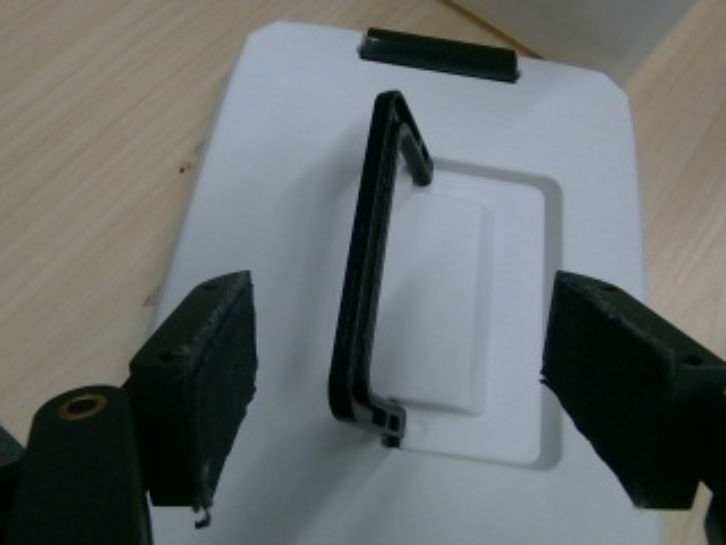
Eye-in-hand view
| the black latch @ (x=434, y=55) camera distance (centimetres) | 21.2 |
| pixel (x=237, y=69) vs pixel (x=718, y=91) closest | pixel (x=237, y=69) |
| pixel (x=595, y=244) or pixel (x=706, y=250) nearer camera | pixel (x=595, y=244) |
| line length the black latch @ (x=434, y=55) to pixel (x=532, y=85) (centimetres) | 4.4 |
| sensor-to-pixel (x=532, y=85) distance (centimetres) | 21.2 |
